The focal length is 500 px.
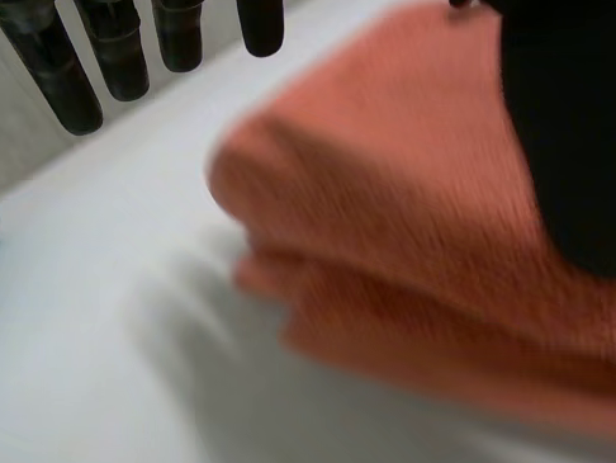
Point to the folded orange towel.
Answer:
(441, 242)

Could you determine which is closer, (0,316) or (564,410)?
(564,410)

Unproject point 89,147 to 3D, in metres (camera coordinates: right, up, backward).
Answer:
(-0.259, 0.099, -0.576)

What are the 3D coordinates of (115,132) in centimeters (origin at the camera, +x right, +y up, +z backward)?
(-22.9, 11.8, -58.4)

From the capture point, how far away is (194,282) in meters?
0.248

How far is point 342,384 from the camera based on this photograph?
0.552ft

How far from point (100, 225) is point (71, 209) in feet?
0.259

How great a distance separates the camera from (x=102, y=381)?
0.702 feet

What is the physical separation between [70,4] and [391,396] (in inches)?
23.80

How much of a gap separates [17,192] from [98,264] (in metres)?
0.333

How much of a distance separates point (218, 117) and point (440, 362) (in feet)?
1.134

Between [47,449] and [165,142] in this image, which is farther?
[165,142]

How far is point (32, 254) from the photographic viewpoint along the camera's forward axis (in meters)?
0.367

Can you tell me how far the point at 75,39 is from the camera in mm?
581

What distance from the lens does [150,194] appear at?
0.364 meters

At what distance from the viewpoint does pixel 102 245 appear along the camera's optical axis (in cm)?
32.8

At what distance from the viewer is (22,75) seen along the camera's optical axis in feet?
1.842

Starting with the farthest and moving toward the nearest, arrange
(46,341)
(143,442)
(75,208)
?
(75,208) → (46,341) → (143,442)
